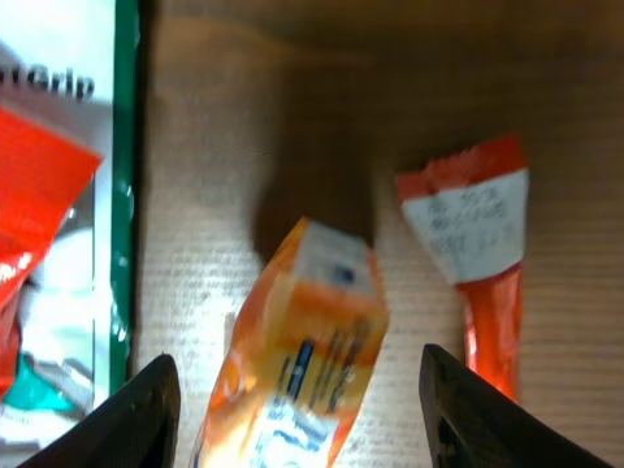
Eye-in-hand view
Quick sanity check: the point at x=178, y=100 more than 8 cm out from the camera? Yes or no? Yes
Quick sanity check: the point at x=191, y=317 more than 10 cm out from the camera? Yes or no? Yes
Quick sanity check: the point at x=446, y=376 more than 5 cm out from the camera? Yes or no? Yes
